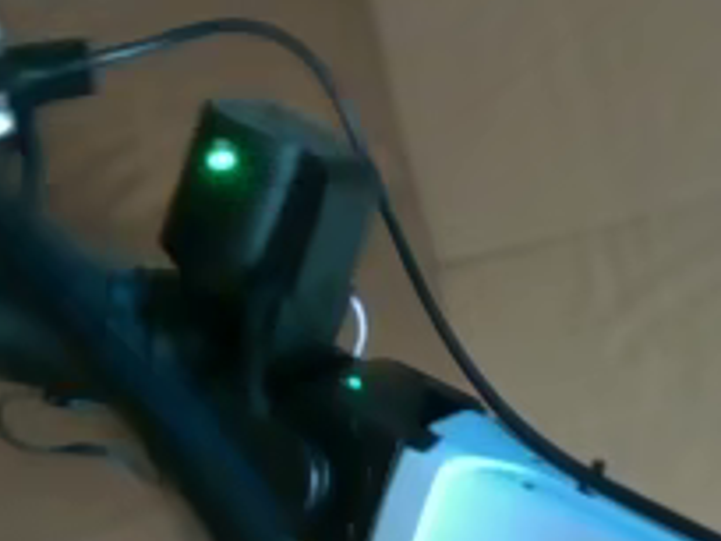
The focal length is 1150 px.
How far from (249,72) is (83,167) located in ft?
0.67

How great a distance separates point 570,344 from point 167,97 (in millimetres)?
402

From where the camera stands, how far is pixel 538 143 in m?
0.96

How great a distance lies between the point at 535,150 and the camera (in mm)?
962

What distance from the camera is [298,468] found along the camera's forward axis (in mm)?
386

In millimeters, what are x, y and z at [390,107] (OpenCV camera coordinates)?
(28, -137, 1011)

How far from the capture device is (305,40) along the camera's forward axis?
92.3 cm

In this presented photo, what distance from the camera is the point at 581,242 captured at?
3.118 ft

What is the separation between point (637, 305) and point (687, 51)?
0.20 metres

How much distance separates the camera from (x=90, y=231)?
26.28 inches

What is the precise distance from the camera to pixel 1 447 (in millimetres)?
577

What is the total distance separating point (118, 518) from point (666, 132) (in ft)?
1.72

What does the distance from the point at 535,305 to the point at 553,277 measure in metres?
0.03

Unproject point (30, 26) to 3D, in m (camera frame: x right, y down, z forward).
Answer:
(-0.181, -0.133, 0.668)

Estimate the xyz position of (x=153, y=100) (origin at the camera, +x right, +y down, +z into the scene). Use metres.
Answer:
(-0.127, -0.103, 0.743)

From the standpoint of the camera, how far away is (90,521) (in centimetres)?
61.2

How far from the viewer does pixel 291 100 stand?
0.88 meters
